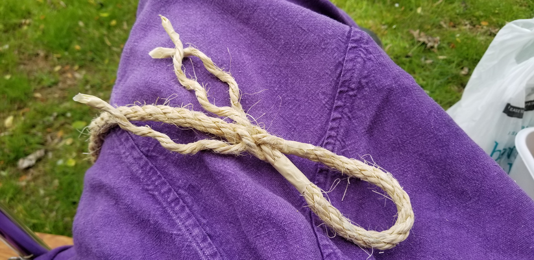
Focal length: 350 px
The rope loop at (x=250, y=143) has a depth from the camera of 20cm.
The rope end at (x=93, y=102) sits 21cm from the camera.
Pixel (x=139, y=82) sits 23cm from the camera.
